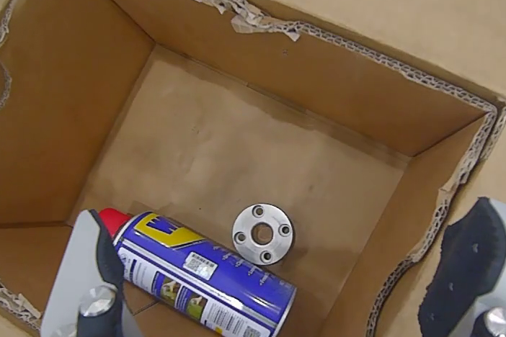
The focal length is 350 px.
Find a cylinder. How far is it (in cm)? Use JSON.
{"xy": [212, 286], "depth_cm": 27.6}
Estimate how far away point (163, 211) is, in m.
0.350
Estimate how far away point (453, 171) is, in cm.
17.9
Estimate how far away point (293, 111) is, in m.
0.336
